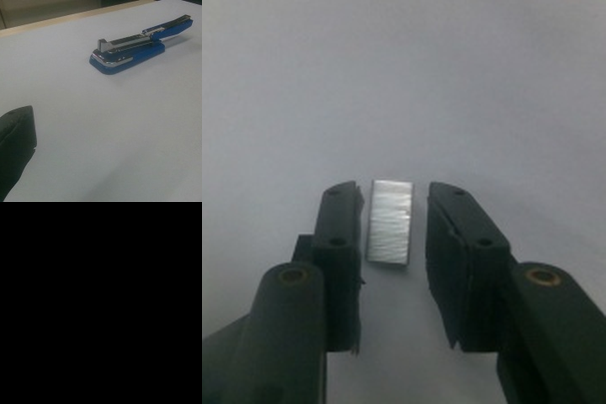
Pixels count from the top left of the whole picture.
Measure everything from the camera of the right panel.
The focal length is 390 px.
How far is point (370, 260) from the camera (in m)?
0.120
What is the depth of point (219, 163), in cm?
13.2
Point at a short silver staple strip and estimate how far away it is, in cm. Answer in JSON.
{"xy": [390, 220], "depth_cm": 12.2}
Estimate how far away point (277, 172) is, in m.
0.129
